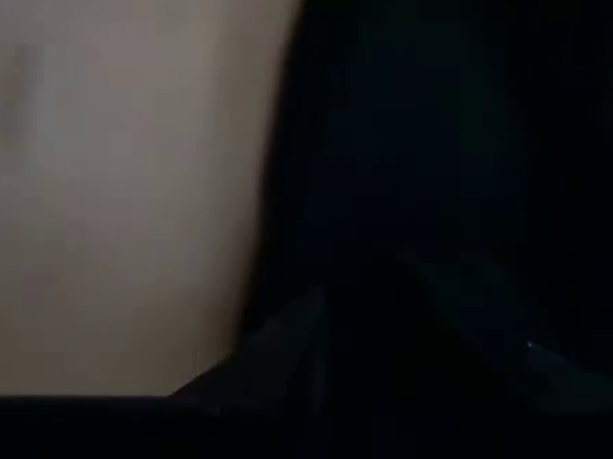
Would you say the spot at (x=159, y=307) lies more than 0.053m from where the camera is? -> Yes.
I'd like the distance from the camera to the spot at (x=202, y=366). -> 0.127m.
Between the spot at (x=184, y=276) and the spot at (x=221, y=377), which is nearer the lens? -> The spot at (x=221, y=377).
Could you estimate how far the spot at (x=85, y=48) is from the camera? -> 0.118m.
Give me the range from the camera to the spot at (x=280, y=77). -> 0.146m.
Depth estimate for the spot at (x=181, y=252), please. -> 0.126m.
